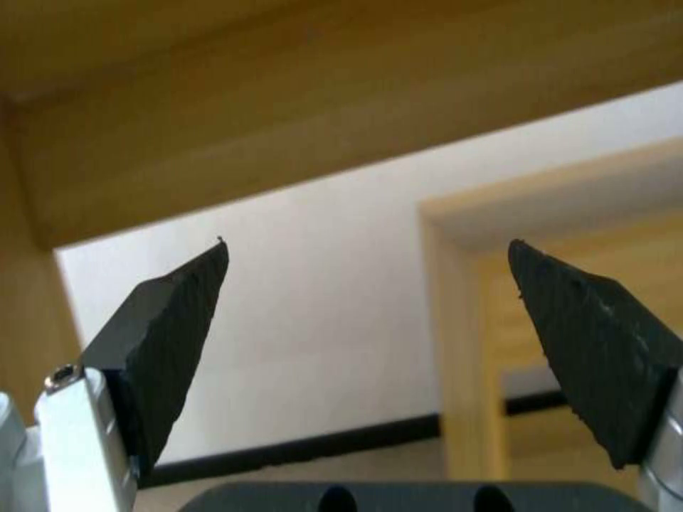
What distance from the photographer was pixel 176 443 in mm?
899

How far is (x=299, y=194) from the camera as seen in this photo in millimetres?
764

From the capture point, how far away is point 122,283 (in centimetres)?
83.5

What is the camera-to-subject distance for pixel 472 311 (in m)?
0.331

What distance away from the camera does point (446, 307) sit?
0.468 meters

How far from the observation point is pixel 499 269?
29.4 cm

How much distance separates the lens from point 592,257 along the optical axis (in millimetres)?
283

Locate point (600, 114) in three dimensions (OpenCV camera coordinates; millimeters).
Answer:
(530, -215, 693)

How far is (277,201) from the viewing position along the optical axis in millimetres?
770

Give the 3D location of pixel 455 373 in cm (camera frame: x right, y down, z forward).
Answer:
(15.2, 11.7, 45.3)

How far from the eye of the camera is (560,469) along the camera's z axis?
58.6cm

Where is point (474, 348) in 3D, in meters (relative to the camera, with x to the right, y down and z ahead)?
(0.132, 0.069, 0.338)

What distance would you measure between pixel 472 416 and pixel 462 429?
8.6cm
